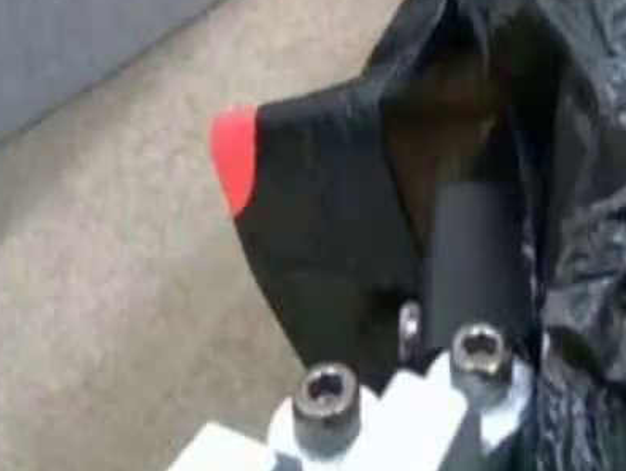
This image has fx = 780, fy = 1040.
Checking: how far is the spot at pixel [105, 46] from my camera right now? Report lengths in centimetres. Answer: 61.4 cm
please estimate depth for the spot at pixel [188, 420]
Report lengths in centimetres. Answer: 50.2 cm
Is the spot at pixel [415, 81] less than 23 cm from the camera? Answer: Yep
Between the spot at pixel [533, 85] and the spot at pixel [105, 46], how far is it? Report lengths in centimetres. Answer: 54.3 cm
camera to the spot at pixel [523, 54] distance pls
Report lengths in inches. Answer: 4.4 in
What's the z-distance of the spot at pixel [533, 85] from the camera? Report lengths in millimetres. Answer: 110 mm
